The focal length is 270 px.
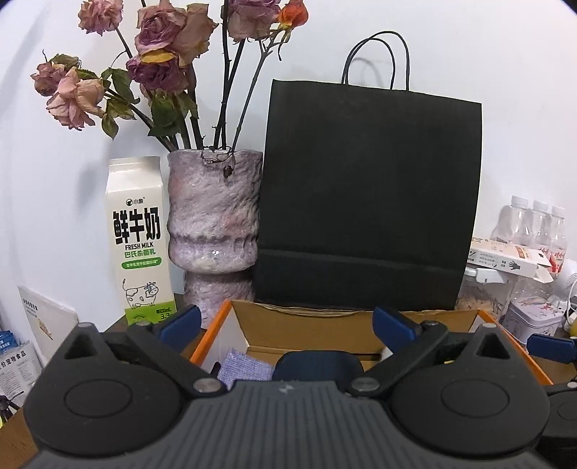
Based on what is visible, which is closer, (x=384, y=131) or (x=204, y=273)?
(x=384, y=131)

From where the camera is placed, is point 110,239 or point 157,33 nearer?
point 157,33

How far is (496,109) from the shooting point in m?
0.307

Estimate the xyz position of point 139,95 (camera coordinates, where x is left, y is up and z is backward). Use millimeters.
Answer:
(215, 211, -308)

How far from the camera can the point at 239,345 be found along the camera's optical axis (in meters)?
0.290

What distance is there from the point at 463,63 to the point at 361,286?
400 millimetres

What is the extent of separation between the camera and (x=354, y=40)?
0.322 metres

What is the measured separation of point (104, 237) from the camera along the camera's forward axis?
0.480m

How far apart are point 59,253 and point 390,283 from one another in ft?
2.482

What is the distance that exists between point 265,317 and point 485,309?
0.305 m

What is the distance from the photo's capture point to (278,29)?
0.495 feet

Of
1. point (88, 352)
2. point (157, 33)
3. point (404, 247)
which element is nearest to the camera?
point (88, 352)

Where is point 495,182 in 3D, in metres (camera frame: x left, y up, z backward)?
(-0.349, 0.096, -0.341)

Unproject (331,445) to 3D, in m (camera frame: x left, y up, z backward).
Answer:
(-0.009, -0.039, -0.040)

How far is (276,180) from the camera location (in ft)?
0.957

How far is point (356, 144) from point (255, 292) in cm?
20.8

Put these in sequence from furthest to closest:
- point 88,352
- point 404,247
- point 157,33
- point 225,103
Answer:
1. point 404,247
2. point 225,103
3. point 157,33
4. point 88,352

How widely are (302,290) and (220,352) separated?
122mm

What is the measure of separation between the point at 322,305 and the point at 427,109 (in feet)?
0.843

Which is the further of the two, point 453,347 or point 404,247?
point 404,247

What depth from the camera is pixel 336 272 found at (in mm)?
303

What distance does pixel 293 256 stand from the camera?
30.7 cm

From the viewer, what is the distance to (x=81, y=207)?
0.472m
